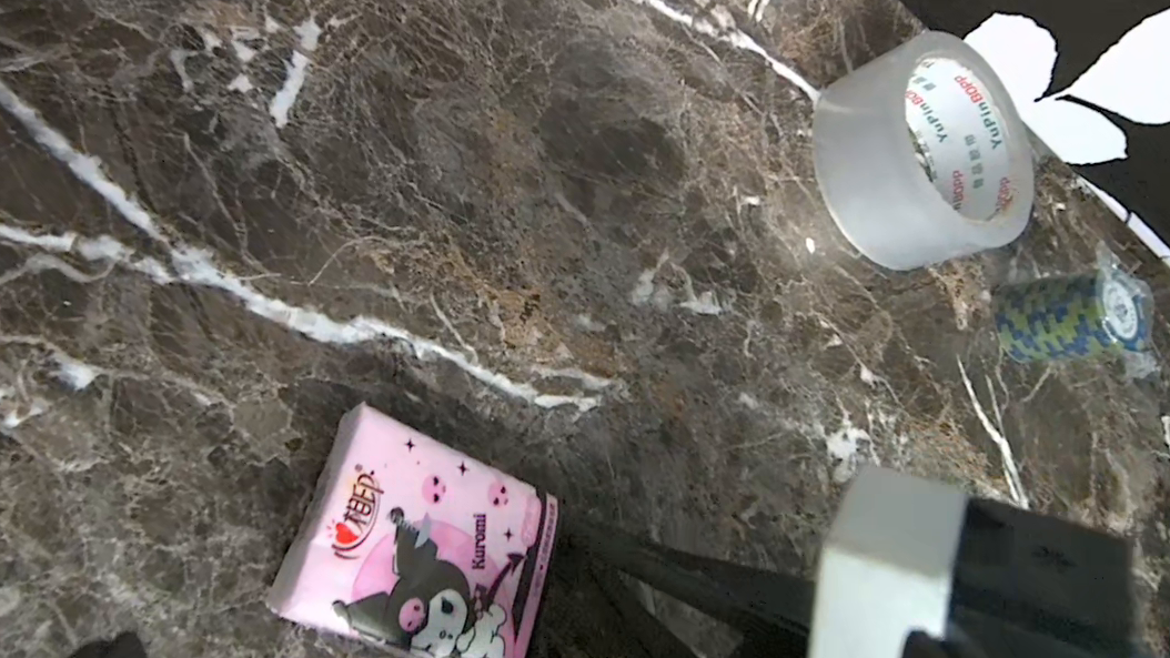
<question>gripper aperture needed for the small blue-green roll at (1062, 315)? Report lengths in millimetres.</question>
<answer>38 mm</answer>
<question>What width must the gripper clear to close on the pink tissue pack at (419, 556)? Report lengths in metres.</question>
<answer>0.070 m</answer>
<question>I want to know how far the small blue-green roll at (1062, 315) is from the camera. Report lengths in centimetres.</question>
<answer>36.5 cm</answer>
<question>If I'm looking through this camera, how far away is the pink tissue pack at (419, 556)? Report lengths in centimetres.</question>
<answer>20.2 cm</answer>
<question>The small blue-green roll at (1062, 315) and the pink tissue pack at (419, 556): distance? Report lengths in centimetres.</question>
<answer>33.5 cm</answer>
